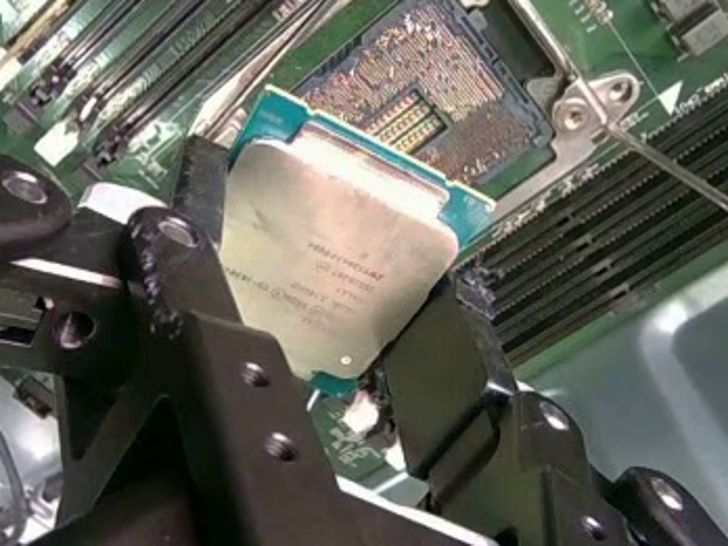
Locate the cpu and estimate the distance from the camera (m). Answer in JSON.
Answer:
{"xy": [344, 243], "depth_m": 0.143}

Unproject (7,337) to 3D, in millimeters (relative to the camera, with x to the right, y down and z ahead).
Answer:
(-46, 8, 103)

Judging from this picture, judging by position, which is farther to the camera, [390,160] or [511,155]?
[511,155]

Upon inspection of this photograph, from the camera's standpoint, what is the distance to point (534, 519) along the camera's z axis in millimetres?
97

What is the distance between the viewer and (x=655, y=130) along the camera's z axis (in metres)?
0.22

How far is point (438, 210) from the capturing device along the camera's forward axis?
144 mm

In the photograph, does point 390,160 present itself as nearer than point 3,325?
No

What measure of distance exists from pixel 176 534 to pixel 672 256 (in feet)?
0.65

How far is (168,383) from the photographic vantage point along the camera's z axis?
8.8cm

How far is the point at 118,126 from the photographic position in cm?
20.4

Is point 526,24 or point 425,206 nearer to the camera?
point 425,206

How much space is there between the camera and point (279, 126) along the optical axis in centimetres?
13.7

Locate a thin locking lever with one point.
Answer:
(710,199)

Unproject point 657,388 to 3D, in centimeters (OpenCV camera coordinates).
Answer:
(7.8, 3.1, 23.2)

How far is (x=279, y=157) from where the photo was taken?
0.447ft

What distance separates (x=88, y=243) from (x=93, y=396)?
0.069 ft

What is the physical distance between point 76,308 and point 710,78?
171mm

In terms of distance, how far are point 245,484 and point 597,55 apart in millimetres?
167

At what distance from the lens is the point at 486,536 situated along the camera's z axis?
0.338ft
